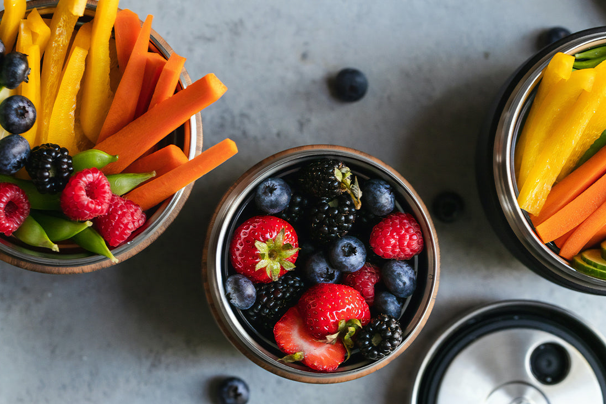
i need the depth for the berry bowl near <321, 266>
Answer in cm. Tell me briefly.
It's roughly 27.1 centimeters from the lens.
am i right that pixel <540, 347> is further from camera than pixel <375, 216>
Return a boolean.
True
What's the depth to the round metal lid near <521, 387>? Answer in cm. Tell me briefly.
Looks like 32.1 centimeters.
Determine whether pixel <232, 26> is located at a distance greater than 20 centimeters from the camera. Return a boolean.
True
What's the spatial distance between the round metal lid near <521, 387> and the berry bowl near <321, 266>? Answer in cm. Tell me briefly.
Somewhere around 12.6 centimeters.
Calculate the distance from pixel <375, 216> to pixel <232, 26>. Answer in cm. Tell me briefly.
Best guess: 12.2 centimeters.
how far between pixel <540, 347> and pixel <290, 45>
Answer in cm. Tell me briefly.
Best guess: 19.5 centimeters.
